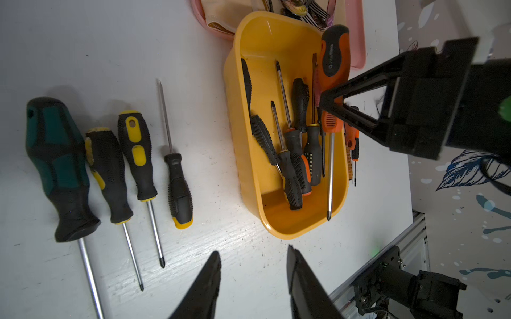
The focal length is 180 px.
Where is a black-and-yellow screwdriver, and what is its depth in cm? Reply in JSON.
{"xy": [132, 126], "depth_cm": 16.4}
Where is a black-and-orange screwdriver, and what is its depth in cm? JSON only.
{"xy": [334, 54], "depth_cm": 16.5}
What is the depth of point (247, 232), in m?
0.251
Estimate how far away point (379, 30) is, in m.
0.466
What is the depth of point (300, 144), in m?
0.284
